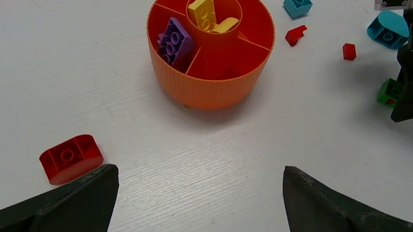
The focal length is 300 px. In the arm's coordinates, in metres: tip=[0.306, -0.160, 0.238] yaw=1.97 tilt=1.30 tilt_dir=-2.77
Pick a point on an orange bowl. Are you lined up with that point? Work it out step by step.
Orange bowl: at (209, 85)
Where the gripper would land, going straight down: (183, 227)
Error right in the picture ~ 0.020 m
Error up in the picture ~ 0.141 m
Picture right, in the arm's axes = (cos(yaw), sin(yaw)) = (cos(1.97), sin(1.97)) = (-0.389, 0.921)
Picture up, in the arm's axes = (-sin(yaw), cos(yaw)) = (-0.921, -0.389)
Move = error right * picture right + error up * picture up = 0.020 * (-0.389, 0.921) + 0.141 * (-0.921, -0.389) = (-0.138, -0.036) m
New position = tip + move = (0.306, -0.160) + (-0.138, -0.036) = (0.168, -0.196) m
Length of the move = sqrt((-0.138)**2 + (-0.036)**2) = 0.143 m
Lined up (within 0.02 m)? 0.143 >= 0.02, so no
